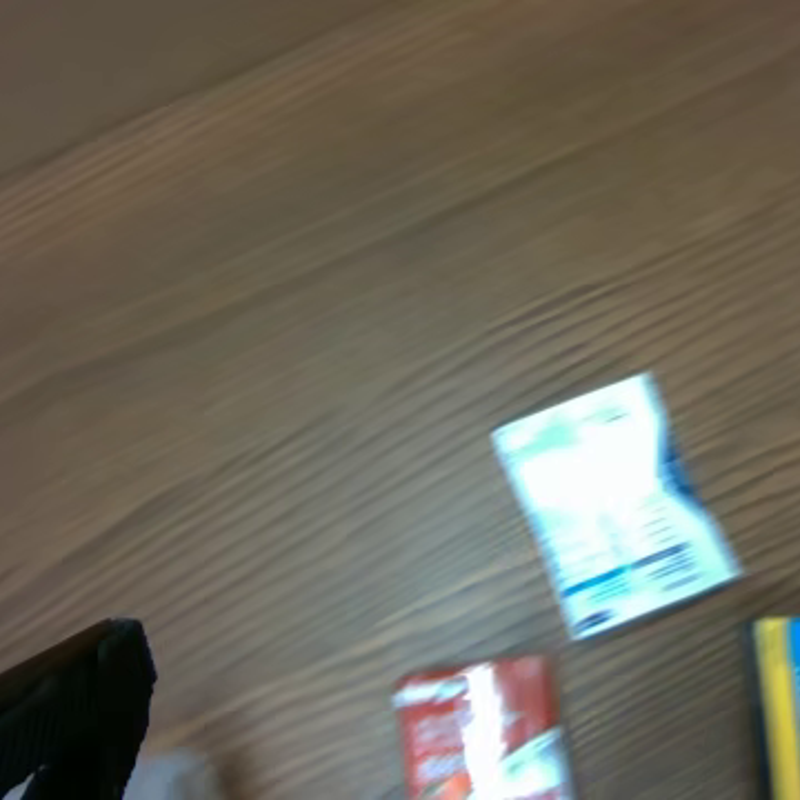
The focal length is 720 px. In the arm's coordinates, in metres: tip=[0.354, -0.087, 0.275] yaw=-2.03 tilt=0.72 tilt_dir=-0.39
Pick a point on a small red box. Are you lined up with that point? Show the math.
Small red box: at (481, 732)
Where the gripper would land if lowered vertically: (519, 627)
Error right in the image ≈ -0.017 m
Error up in the image ≈ -0.045 m
Image right, in the arm's axes = (cos(yaw), sin(yaw)) = (cos(-2.03), sin(-2.03)) = (-0.443, -0.896)
Image up, in the arm's axes = (-sin(yaw), cos(yaw)) = (0.896, -0.443)
Move = error right * image right + error up * image up = -0.017 * (-0.443, -0.896) + (-0.045) * (0.896, -0.443) = (-0.033, 0.035) m
New position = tip + move = (0.354, -0.087) + (-0.033, 0.035) = (0.321, -0.052) m
Length of the move = sqrt((-0.033)^2 + 0.035^2) = 0.048 m
Lined up (within 0.02 m)? 0.048 >= 0.02, so no
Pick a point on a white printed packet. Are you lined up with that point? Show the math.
White printed packet: at (634, 547)
Where the gripper would land if lowered vertically: (519, 627)
Error right in the image ≈ 0.056 m
Error up in the image ≈ 0.036 m
Image right, in the arm's axes = (cos(yaw), sin(yaw)) = (cos(-2.03), sin(-2.03)) = (-0.443, -0.896)
Image up, in the arm's axes = (-sin(yaw), cos(yaw)) = (0.896, -0.443)
Move = error right * image right + error up * image up = 0.056 * (-0.443, -0.896) + 0.036 * (0.896, -0.443) = (0.007, -0.066) m
New position = tip + move = (0.354, -0.087) + (0.007, -0.066) = (0.361, -0.153) m
Length of the move = sqrt(0.007^2 + (-0.066)^2) = 0.066 m
Lined up (within 0.02 m)? 0.066 >= 0.02, so no
